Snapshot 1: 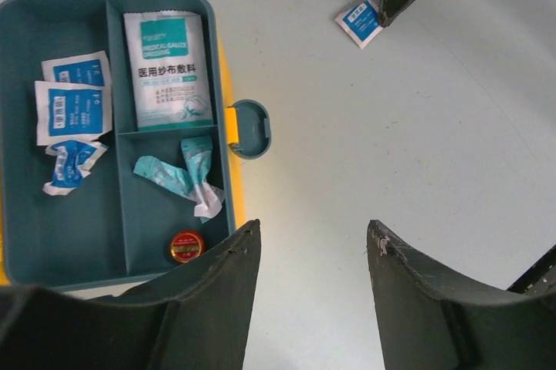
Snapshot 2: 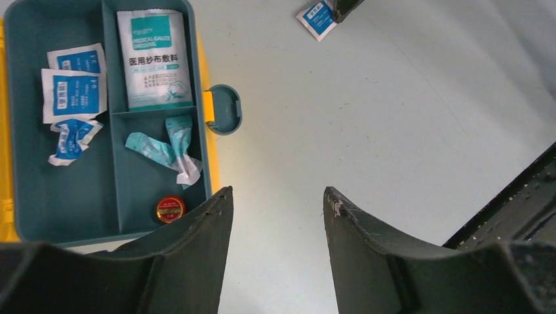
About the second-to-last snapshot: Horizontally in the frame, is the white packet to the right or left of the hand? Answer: left
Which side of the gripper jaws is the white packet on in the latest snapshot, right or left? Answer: left
